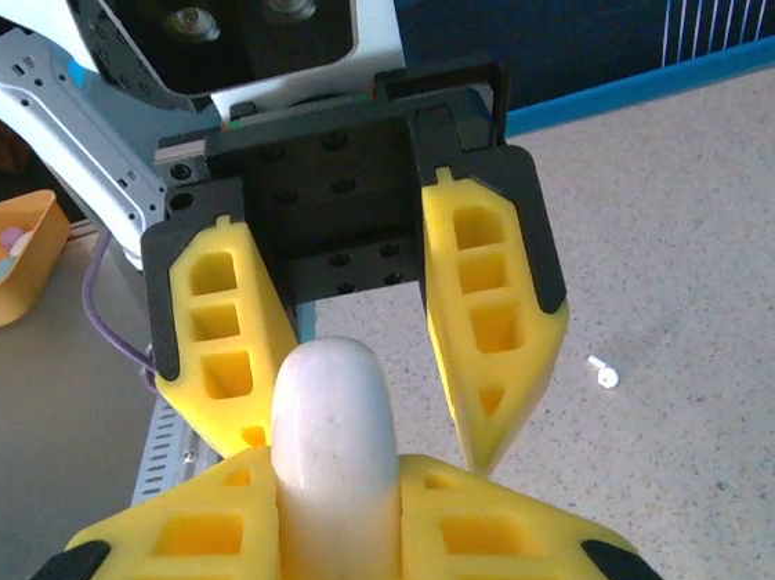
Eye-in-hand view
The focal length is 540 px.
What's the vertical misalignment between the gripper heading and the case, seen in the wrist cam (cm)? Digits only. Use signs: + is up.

1.7

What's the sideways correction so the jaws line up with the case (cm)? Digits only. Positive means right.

-0.2

